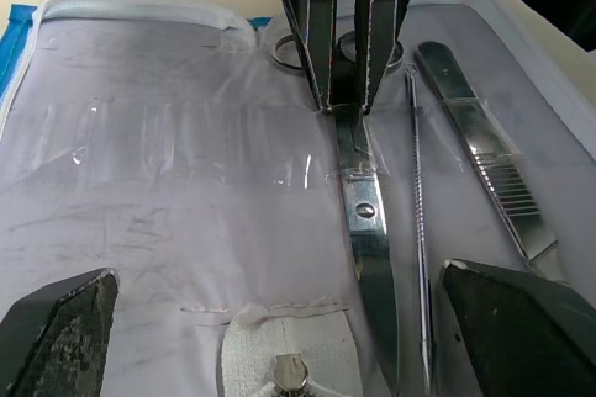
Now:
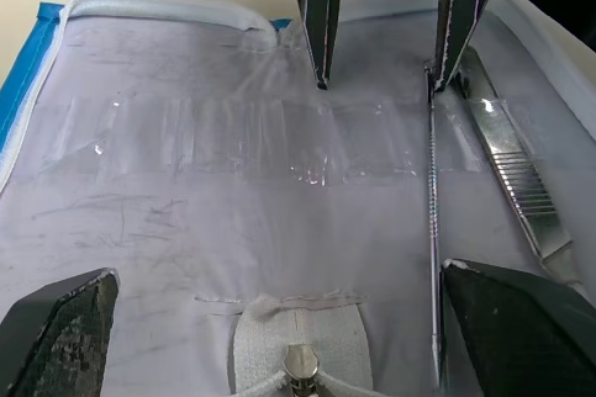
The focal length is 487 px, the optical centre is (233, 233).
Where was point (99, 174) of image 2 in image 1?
[78, 183]
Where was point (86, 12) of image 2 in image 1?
[60, 14]
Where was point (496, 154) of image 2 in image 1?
[477, 155]
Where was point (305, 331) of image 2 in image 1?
[293, 339]
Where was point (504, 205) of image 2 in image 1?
[488, 205]
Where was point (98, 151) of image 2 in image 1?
[76, 159]
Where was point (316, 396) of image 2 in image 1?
out of view
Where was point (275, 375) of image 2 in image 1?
[265, 386]
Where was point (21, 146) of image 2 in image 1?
out of view
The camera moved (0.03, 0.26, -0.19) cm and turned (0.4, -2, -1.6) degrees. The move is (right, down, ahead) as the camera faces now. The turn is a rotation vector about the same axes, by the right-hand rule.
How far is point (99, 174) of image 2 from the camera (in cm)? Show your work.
Match in image 1: (78, 183)
Lens distortion: small
Corrected for the turn = (78, 183) rotated by (-0.4, 2, 1.6) degrees = (98, 183)
Disparity in y = 183 - 174 = 9 px, too small to triangulate
Depth by eye ≈ 13.6 cm
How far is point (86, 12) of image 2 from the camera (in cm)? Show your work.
Match in image 1: (60, 14)
Lens distortion: small
Corrected for the turn = (60, 14) rotated by (-0.4, 2, 1.6) degrees = (85, 16)
Disparity in y = 16 - 12 = 4 px, too small to triangulate
Depth by eye ≈ 19.1 cm
